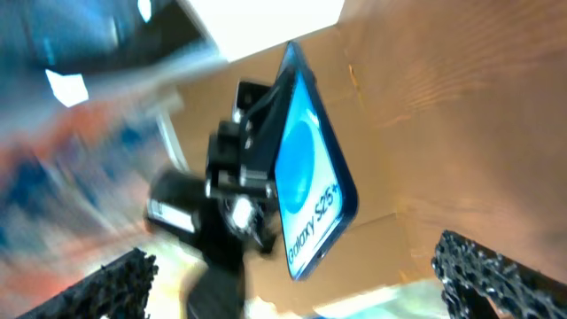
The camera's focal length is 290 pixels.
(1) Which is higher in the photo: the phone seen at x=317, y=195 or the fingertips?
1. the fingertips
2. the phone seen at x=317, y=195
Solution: 2
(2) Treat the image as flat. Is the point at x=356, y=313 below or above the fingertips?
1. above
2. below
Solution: 2
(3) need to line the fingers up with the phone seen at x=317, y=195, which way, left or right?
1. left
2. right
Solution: 2
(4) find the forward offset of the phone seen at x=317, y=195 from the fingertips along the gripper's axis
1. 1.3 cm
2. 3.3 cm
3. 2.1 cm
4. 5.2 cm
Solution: 4
